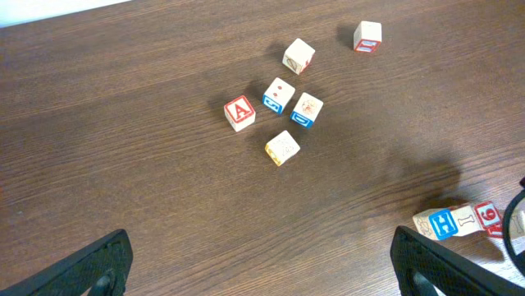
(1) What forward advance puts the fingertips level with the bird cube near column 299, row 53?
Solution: Roughly 0.320 metres.
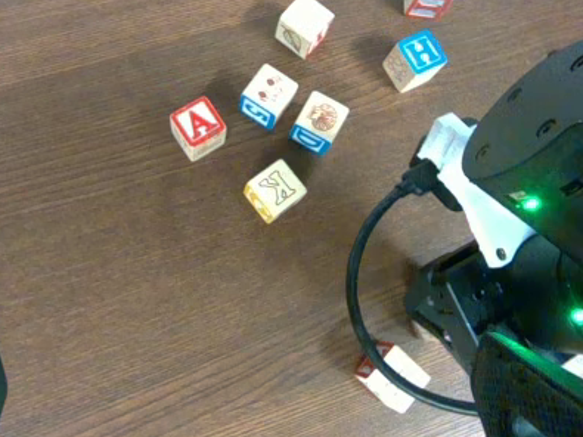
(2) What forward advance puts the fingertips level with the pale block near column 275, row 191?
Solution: Roughly 0.226 metres.
